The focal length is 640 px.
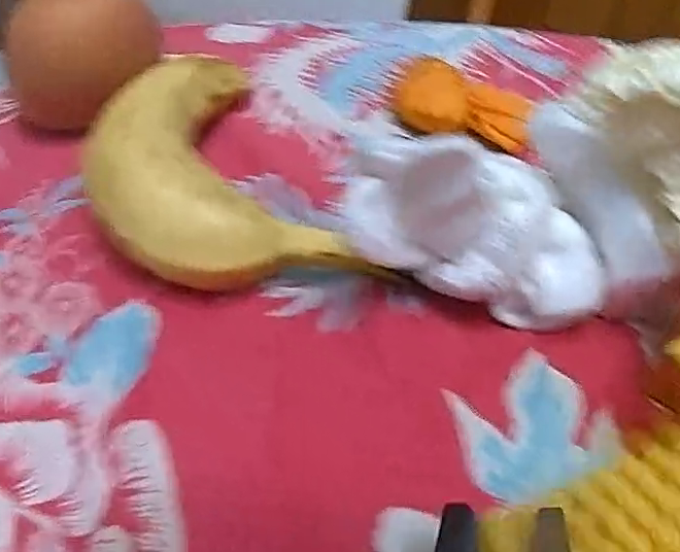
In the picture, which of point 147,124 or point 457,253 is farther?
point 147,124

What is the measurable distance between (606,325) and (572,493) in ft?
0.255

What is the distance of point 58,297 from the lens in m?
0.190

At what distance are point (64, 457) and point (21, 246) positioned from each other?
0.311 feet

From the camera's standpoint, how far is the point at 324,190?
23.7 centimetres

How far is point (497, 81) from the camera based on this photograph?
1.107ft

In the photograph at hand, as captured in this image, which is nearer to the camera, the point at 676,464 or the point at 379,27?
the point at 676,464

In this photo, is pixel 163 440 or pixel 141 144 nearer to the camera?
pixel 163 440

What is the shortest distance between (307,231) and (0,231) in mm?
124

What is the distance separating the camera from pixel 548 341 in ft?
0.596

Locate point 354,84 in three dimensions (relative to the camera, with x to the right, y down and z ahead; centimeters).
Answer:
(0.4, -9.7, 31.5)

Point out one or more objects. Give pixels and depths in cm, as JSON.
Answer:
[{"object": "orange scrap", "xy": [455, 99], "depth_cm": 26.5}, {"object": "reddish apple", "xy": [81, 55], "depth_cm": 23.3}, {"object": "yellow banana", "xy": [177, 207], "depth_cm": 17.8}, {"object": "red floral tablecloth", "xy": [270, 423], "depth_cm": 15.6}]

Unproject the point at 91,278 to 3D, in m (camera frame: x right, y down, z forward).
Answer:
(-0.082, -0.001, 0.196)

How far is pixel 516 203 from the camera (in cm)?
16.7

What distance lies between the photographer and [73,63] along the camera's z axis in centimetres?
23.3

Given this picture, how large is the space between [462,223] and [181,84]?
0.135 meters

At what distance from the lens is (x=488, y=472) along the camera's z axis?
0.146 m

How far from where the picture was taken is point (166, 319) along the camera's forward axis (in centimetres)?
18.3
